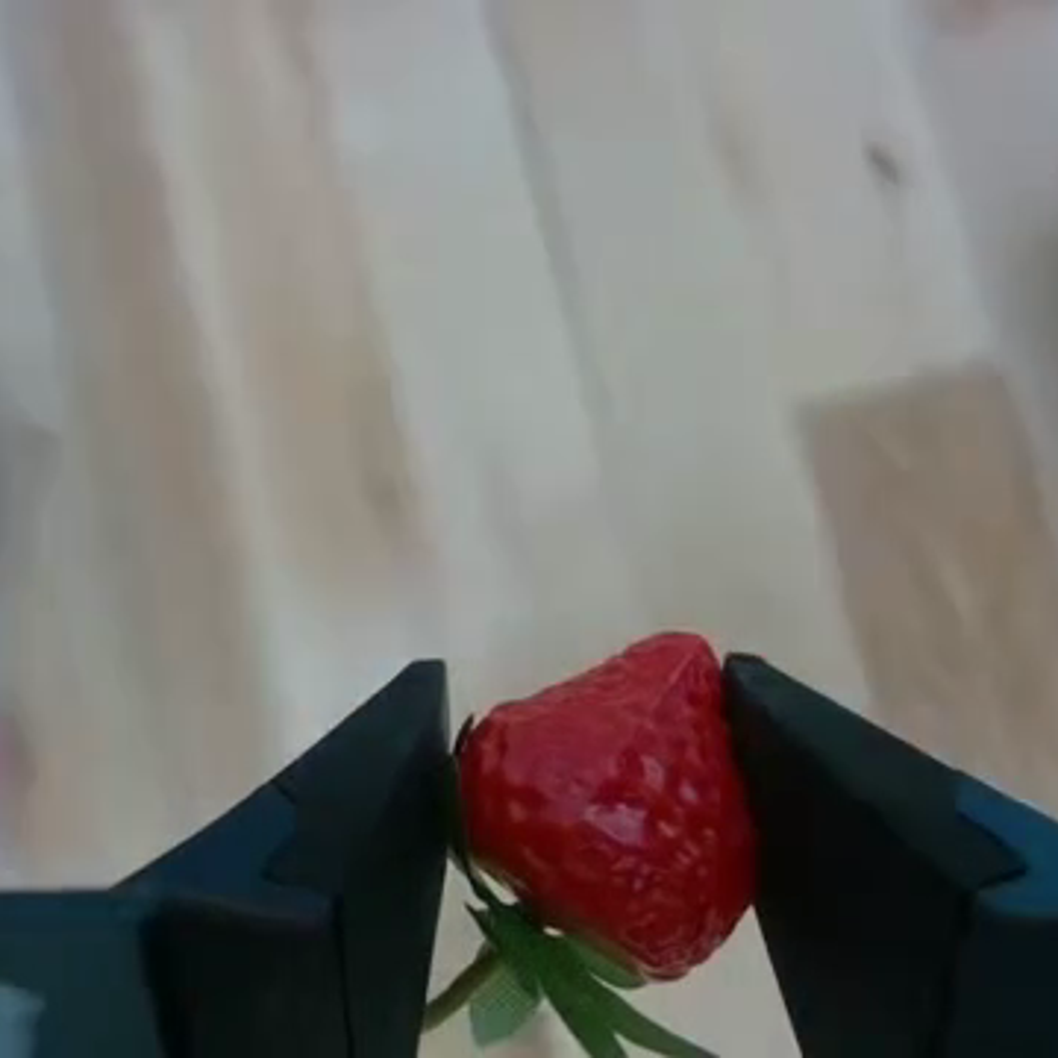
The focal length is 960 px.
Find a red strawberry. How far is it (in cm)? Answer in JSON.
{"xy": [598, 780], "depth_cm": 8.5}
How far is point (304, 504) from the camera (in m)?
0.231
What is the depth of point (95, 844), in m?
0.236
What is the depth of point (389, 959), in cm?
7.2
